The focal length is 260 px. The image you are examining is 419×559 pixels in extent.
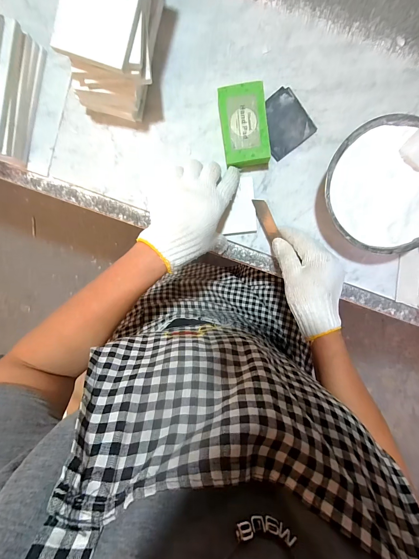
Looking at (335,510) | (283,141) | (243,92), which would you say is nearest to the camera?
(335,510)

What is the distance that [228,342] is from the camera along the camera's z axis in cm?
25.0

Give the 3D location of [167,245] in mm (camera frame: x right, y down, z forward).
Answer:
(-46, -37, 289)

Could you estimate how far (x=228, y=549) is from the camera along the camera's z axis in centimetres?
13.7

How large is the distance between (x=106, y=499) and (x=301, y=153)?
420mm

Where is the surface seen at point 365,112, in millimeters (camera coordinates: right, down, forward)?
(218, -232, 366)

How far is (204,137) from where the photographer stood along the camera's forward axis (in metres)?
0.372

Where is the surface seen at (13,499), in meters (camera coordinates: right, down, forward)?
(-0.099, 0.111, 0.133)

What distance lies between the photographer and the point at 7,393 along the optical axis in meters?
0.218

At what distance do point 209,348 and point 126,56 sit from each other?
30.4cm

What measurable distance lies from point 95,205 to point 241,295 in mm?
285

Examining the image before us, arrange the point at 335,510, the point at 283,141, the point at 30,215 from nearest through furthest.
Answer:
the point at 335,510
the point at 283,141
the point at 30,215

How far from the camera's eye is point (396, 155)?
0.341 meters

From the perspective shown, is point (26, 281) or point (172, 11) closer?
point (172, 11)

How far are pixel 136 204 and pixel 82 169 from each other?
0.295 feet

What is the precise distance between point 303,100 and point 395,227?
215 mm

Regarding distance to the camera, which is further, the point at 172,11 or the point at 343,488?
the point at 172,11

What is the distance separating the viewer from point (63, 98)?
1.203 feet

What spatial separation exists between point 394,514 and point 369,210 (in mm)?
314

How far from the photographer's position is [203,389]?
0.199 m

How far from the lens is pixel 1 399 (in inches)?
8.32

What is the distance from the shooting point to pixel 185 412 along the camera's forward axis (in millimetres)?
182

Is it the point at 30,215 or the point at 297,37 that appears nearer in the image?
the point at 297,37
